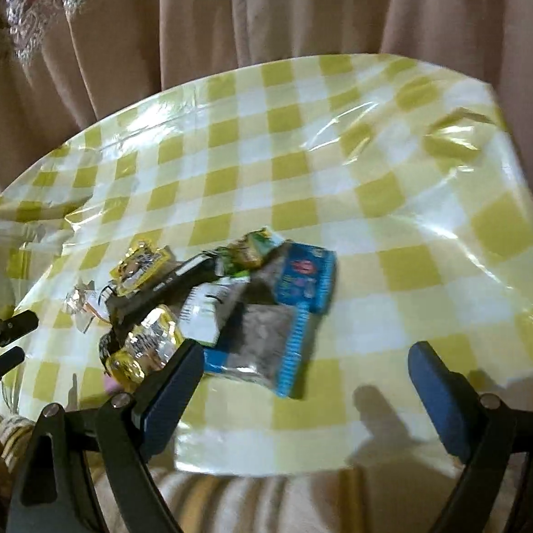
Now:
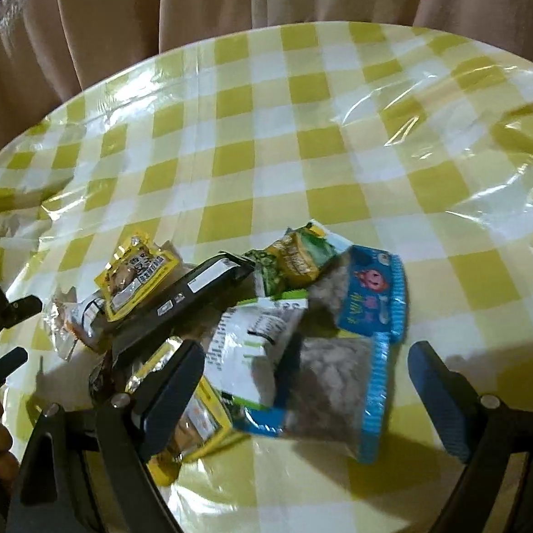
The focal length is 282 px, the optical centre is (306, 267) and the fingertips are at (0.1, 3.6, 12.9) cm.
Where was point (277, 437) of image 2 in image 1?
[221, 373]
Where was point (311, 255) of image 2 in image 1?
[258, 248]
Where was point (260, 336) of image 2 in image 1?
[212, 297]
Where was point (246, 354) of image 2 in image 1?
[203, 309]
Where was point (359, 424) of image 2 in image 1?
[280, 367]
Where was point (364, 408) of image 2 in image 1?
[284, 356]
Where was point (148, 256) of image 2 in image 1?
[150, 254]
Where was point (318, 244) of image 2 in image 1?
[263, 241]
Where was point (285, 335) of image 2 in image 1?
[231, 299]
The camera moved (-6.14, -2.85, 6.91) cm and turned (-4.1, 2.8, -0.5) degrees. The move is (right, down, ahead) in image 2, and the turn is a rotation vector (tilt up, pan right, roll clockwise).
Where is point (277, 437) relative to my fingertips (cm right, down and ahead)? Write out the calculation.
In image 1: (221, 373)
Lens distortion: too large to triangulate
Depth ≈ 13.7 cm
Right of the camera ≈ -1.6 cm
Down from the camera ≈ 9.6 cm
From the fingertips = (right, down, depth) - fingertips = (-1.6, 9.6, 13.7) - (0.1, 3.6, 12.9) = (-1.7, 6.0, 0.8) cm
Between the fingers? no
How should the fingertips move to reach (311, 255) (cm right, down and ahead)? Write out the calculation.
In image 1: (258, 248)
Lens distortion: small
With the camera's turn undone = (258, 248) rotated by (4.1, -2.8, 0.5) degrees = (244, 227)
Parallax in x = 244 - 311 = -67 px
Pixels from centre = 244 - 306 = -62 px
Depth = (focal length · move right - pixels from centre · move ahead) / parallax = (282 · (-6.14) - (-62) · 6.91) / (-67) = (-1731.48 - (-428.42)) / (-67) = -1303.06 / (-67) = 19.4 cm
Right of the camera = (x - centre x) · depth / focal length = (311 - 306) · 19.4 / 282 = 0.3 cm
Down from the camera = (y - centre y) · depth / focal length = (255 - 267) · 19.4 / 282 = -0.8 cm
From the fingertips = (right, down, depth) - fingertips = (0.3, -0.8, 19.4) - (0.1, 3.6, 12.9) = (0.2, -4.4, 6.5) cm
Between the fingers? no
